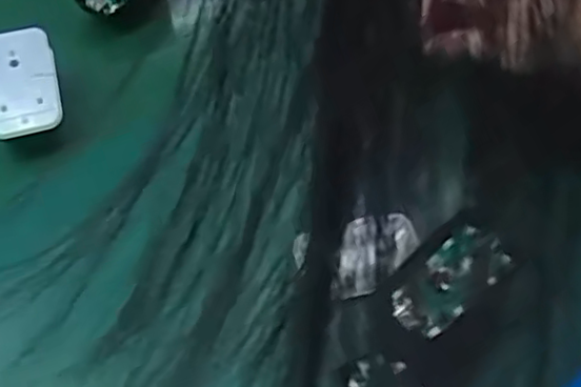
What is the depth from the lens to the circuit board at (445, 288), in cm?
35.1
